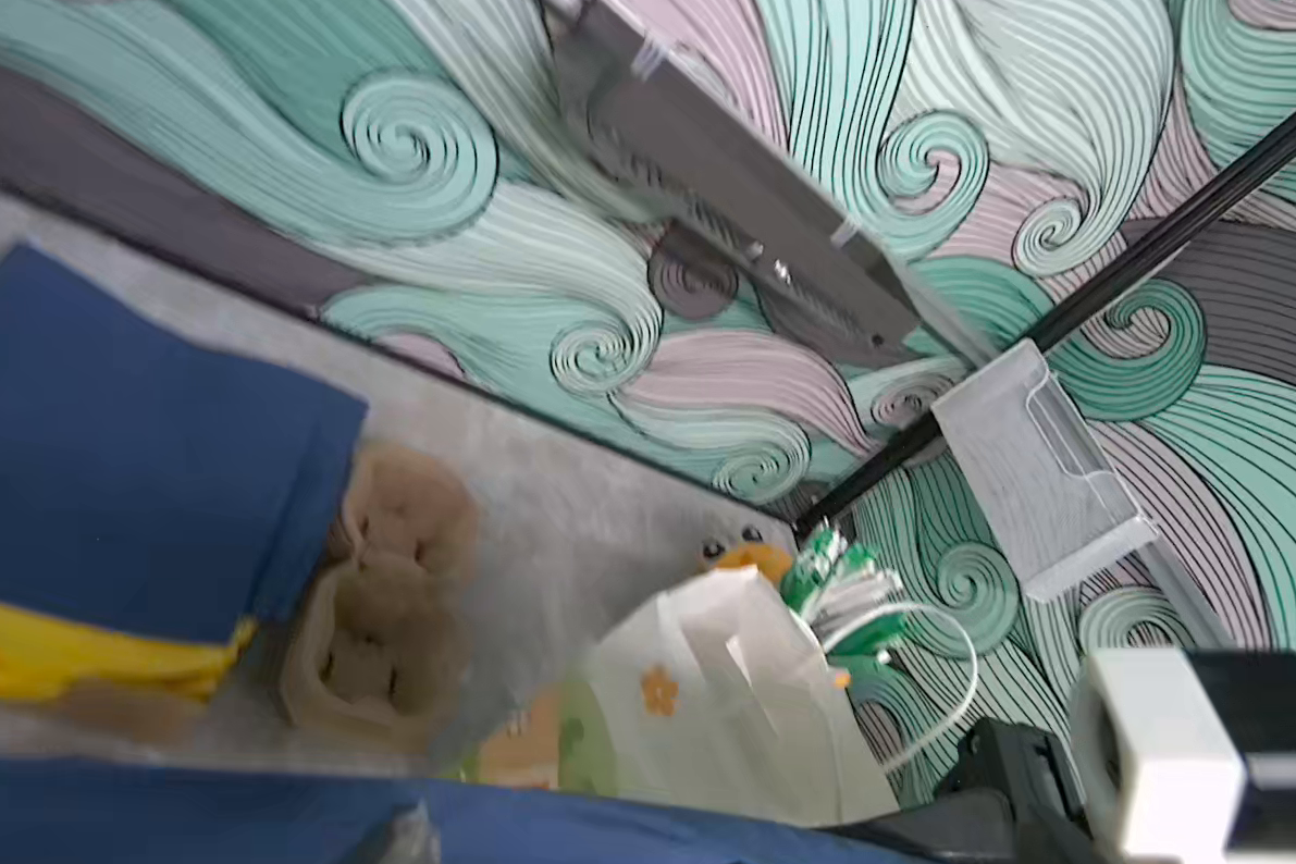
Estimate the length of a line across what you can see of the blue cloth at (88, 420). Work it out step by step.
Actual size ≈ 19.9 cm
Opposite edges: (18, 608), (130, 310)
Size in the image = √((130 - 18)² + (608 - 310)²) = 318 px
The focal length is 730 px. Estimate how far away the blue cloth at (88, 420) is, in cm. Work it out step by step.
Distance from the camera = focal length · actual size / size in the image = 730 · 19.9 / 318 = 45.7 cm
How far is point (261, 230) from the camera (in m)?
0.67
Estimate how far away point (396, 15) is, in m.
0.58
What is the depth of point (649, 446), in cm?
100.4
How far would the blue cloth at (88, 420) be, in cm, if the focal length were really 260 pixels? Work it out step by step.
Distance from the camera = focal length · actual size / size in the image = 260 · 19.9 / 318 = 16.3 cm
